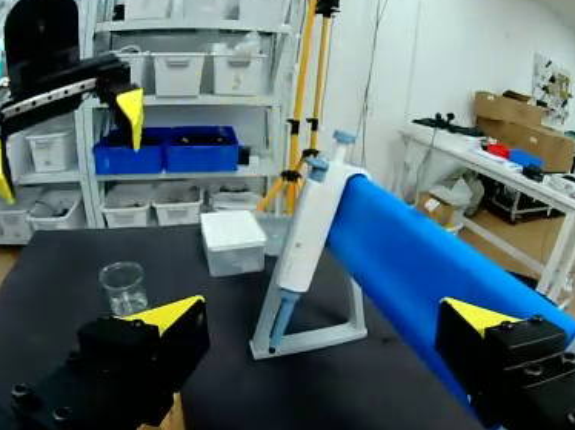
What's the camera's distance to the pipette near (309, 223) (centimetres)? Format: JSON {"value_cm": 26.5}
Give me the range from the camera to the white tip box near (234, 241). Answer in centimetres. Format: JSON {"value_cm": 53.3}
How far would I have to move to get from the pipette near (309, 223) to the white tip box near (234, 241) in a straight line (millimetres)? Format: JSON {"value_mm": 309}
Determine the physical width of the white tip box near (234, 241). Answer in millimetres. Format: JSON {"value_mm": 110}
